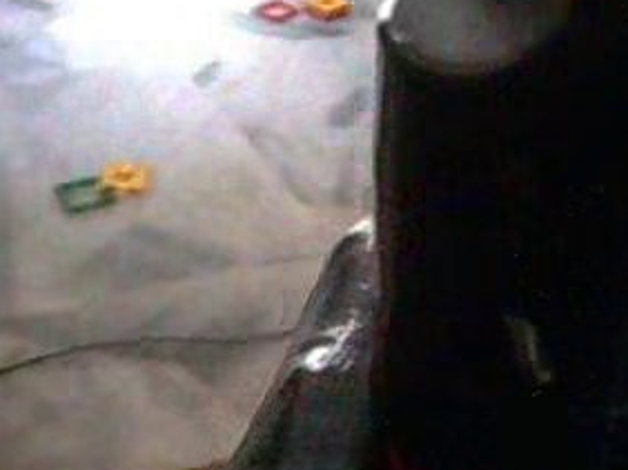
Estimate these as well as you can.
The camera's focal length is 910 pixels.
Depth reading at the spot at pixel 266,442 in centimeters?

6.6 centimeters

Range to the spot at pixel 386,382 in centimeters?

6.4 centimeters

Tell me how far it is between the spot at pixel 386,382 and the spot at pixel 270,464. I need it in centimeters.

1.0 centimeters

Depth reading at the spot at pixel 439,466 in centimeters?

6.1 centimeters

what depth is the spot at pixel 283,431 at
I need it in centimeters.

6.5 centimeters

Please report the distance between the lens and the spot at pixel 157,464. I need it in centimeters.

101.6 centimeters

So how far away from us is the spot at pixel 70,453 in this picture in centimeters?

102.6 centimeters

